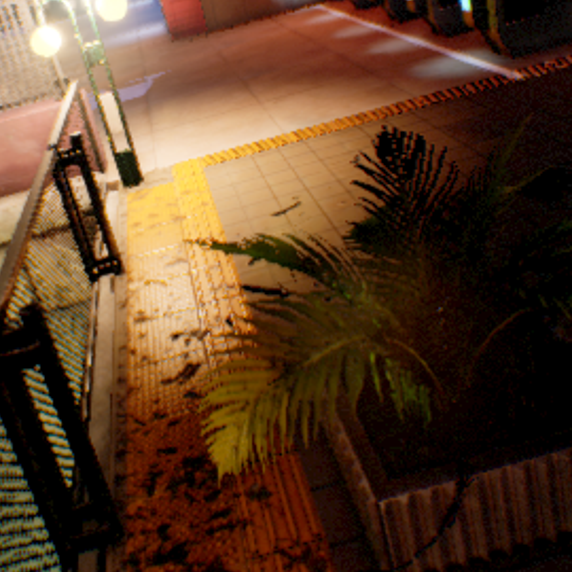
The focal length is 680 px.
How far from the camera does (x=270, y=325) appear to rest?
8.55 feet

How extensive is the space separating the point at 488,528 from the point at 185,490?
4.40 ft

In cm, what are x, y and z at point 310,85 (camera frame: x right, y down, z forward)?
(32, -272, 892)

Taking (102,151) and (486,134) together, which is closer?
(486,134)

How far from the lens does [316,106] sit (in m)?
8.05

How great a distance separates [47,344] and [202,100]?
7357mm

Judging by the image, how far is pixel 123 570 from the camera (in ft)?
10.2

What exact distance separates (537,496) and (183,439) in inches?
66.4

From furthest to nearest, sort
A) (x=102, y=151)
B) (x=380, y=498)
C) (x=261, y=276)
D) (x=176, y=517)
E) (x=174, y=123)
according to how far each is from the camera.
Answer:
1. (x=174, y=123)
2. (x=102, y=151)
3. (x=261, y=276)
4. (x=176, y=517)
5. (x=380, y=498)

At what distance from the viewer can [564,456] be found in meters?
2.65

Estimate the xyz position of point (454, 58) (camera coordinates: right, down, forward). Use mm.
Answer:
(2125, -2939, 8603)

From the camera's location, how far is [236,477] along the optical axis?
11.2 ft

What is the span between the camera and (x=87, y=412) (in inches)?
157

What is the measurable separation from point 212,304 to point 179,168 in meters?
2.88

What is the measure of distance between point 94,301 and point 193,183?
6.97ft

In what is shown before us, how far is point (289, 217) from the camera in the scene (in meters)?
5.65

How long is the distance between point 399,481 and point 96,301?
3.00m

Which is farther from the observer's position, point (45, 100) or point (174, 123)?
point (174, 123)

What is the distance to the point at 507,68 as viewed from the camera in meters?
7.79

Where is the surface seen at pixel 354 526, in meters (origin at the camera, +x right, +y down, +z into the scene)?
(0.25, 0.93, 3.11)

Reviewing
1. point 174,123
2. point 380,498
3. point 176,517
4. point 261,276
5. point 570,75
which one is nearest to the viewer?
point 380,498

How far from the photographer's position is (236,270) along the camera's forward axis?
506 centimetres

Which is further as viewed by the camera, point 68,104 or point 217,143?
point 217,143
